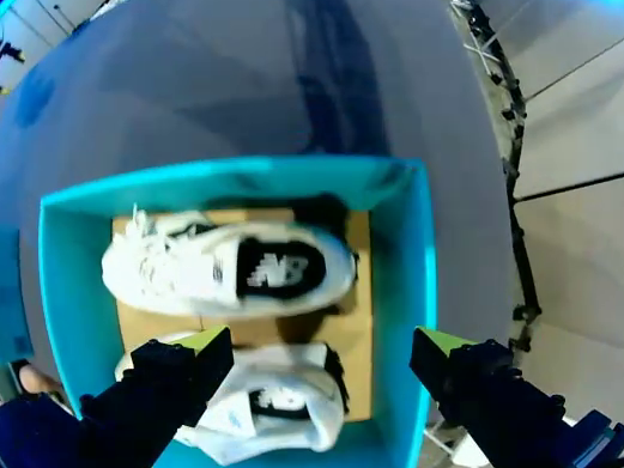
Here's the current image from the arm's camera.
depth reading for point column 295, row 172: 16.8 cm
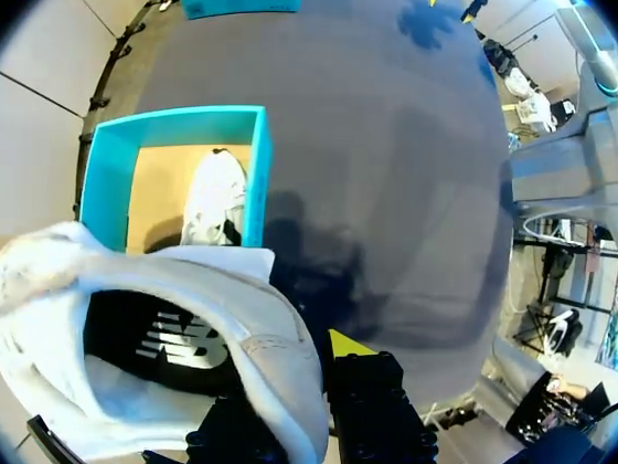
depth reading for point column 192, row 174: 38.3 cm
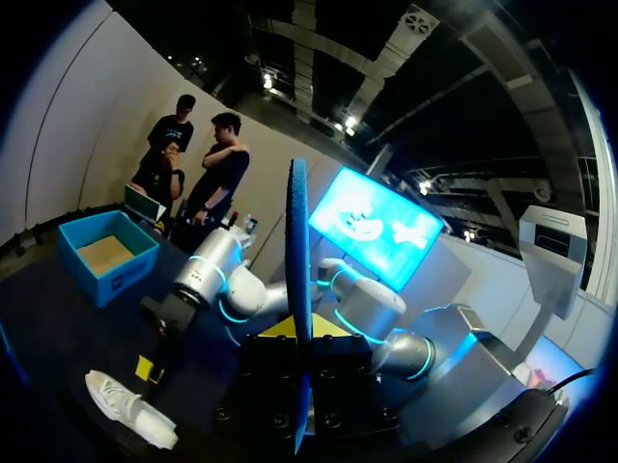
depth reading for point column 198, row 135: 218.3 cm
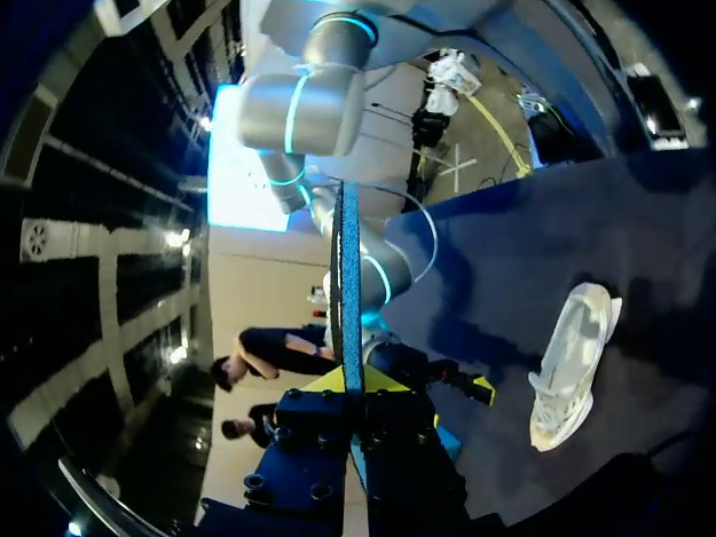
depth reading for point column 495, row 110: 130.7 cm
